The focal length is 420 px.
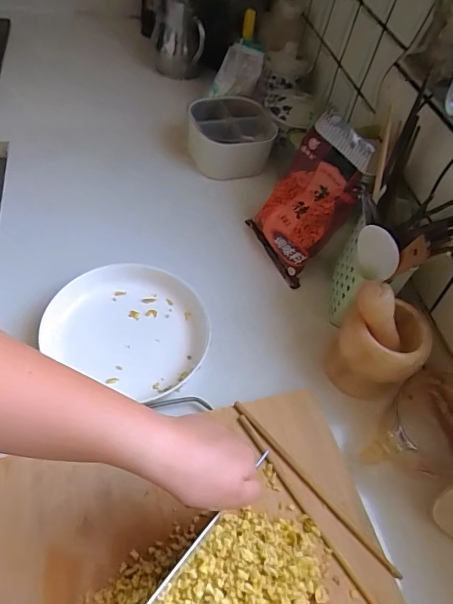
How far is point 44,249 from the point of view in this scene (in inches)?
35.23

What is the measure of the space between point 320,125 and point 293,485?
1.473ft

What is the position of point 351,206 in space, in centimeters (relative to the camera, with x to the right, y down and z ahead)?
(16.9, -13.0, 57.5)

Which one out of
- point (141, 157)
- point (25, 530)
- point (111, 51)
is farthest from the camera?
point (111, 51)

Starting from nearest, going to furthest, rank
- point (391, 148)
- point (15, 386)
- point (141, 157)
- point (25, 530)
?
point (15, 386)
point (25, 530)
point (391, 148)
point (141, 157)

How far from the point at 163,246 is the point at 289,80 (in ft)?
1.307

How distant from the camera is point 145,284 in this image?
0.581 metres

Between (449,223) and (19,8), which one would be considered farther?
(19,8)

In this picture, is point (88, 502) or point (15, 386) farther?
point (88, 502)

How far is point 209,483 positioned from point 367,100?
0.622 meters

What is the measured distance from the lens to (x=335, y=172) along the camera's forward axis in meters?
0.580

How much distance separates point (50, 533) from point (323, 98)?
745mm

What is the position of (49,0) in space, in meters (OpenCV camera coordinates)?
(-0.431, -0.733, 1.032)

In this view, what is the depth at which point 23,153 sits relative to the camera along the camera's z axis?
2.710 feet

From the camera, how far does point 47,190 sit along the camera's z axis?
0.869 meters

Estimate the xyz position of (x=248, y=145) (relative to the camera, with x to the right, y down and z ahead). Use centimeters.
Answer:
(3.6, -25.5, 69.3)

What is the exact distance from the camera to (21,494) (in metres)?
0.418

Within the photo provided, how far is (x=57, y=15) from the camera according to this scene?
104.1 cm

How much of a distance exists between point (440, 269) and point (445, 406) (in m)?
0.165

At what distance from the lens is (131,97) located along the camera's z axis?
2.943 feet

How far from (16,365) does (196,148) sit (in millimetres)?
544

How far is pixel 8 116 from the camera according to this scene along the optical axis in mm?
812

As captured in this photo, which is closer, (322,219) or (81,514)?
(81,514)
